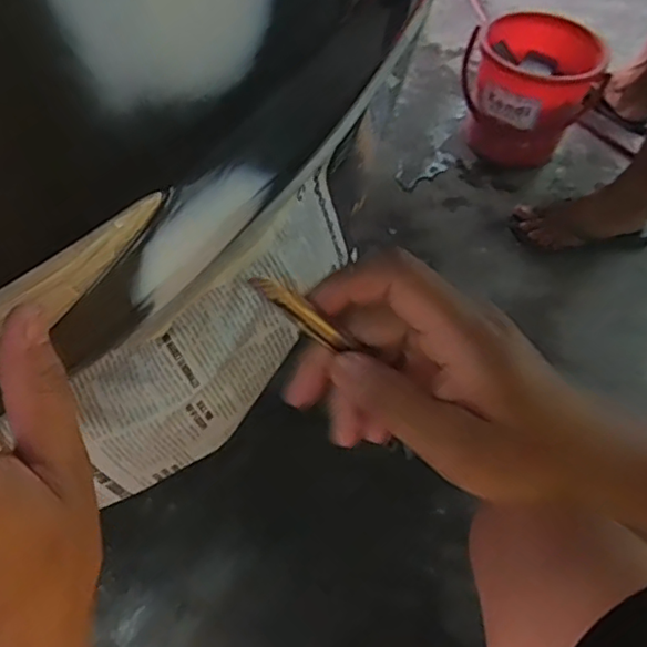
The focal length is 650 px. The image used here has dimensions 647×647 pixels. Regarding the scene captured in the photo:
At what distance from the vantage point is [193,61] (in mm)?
263

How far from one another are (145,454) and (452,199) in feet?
3.39

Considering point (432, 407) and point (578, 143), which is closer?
point (432, 407)

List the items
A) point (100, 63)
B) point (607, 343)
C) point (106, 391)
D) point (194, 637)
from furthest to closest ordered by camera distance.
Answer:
point (607, 343) → point (194, 637) → point (106, 391) → point (100, 63)

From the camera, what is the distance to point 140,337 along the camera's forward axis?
0.38m

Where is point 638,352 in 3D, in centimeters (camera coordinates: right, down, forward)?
(53.1, 5.0, 111.3)

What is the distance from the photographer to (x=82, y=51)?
21.5 cm

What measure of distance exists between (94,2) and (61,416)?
139 millimetres

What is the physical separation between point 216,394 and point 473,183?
1.06 meters

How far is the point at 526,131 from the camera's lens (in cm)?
132.2

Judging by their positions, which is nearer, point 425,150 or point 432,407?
point 432,407

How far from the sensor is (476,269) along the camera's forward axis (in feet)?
3.93

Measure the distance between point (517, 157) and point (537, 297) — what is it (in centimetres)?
35.9

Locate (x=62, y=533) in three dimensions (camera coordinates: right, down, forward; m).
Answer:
(-0.088, 0.071, 0.213)

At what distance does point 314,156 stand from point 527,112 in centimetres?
100.9

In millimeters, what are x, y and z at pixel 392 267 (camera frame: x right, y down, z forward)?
(27, -22, 260)

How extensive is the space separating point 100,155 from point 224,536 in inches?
28.10

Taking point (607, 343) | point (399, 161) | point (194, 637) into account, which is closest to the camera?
point (194, 637)

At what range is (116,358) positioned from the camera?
15.45 inches

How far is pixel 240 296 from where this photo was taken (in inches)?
15.44

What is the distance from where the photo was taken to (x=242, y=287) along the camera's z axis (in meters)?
0.39

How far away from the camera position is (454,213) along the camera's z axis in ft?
4.25

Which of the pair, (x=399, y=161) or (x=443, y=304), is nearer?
(x=443, y=304)
